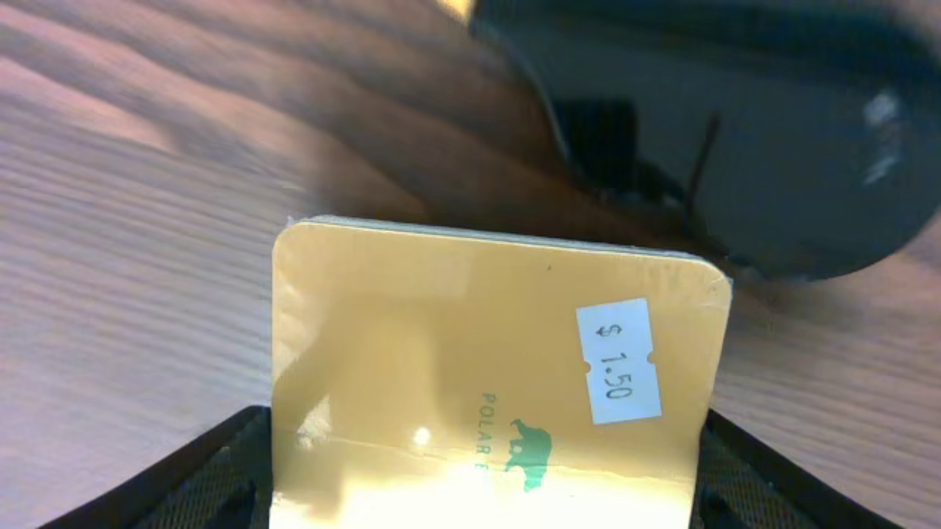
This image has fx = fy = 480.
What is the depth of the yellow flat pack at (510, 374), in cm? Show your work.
True size ≈ 7.5 cm
Endpoints: (272, 372), (713, 377)
Size in the image = √((713 - 272)² + (377 - 372)²) = 441 px
Depth = focal length × true size / size in the image = 480 × 7.5 / 441 = 8.2 cm
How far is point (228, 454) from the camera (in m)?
0.077
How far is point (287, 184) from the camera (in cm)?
10.7
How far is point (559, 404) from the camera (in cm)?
8.1
